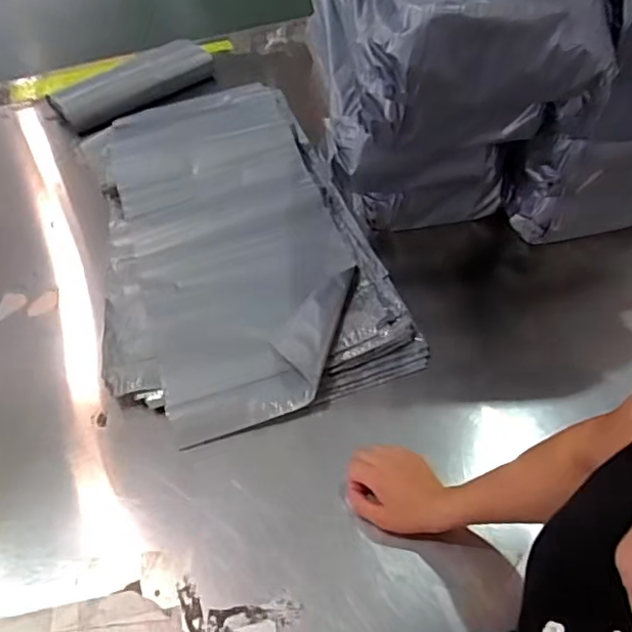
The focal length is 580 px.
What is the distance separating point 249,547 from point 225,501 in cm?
6.4

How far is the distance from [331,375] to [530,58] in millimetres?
435

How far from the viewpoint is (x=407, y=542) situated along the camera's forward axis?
0.644m

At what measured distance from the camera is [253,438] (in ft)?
2.423

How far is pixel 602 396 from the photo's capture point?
749 millimetres

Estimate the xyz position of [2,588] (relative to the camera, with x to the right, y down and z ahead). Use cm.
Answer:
(-34.5, 30.0, 63.7)

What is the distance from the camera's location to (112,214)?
101.4 cm

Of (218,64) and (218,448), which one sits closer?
(218,448)

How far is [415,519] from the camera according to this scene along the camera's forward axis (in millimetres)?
617

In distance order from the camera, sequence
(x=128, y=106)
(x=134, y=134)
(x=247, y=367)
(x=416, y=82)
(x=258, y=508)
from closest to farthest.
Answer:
(x=416, y=82) < (x=258, y=508) < (x=247, y=367) < (x=134, y=134) < (x=128, y=106)

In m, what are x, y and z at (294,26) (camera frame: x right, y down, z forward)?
(-0.054, -0.724, 1.459)

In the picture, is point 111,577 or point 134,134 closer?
point 111,577

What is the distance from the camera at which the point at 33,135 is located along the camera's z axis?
1.213 meters

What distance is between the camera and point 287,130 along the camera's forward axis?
1084 millimetres

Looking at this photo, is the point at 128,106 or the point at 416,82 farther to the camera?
the point at 128,106

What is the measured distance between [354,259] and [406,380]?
22.2 centimetres

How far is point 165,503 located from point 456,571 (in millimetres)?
339

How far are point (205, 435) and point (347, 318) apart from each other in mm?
254

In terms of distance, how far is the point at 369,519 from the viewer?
0.653 metres

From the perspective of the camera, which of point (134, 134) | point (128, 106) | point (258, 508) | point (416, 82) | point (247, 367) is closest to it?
point (416, 82)

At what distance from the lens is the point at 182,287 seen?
0.897m

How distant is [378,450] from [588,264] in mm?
524

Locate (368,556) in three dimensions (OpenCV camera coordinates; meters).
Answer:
(0.057, 0.265, 0.641)
